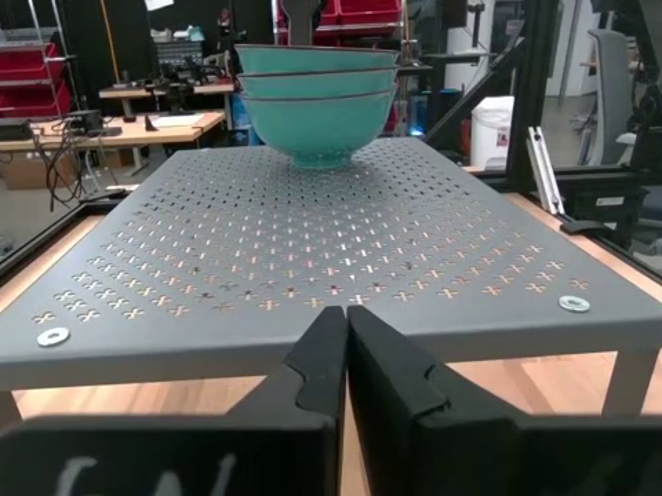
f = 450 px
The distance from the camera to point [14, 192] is 3.7 meters.
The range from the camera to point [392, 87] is 0.3 meters.
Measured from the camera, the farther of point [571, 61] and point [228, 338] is point [571, 61].
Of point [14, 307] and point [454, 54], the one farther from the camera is point [454, 54].
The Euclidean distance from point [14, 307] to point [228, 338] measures 0.1 meters.
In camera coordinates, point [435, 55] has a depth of 3.9 meters.
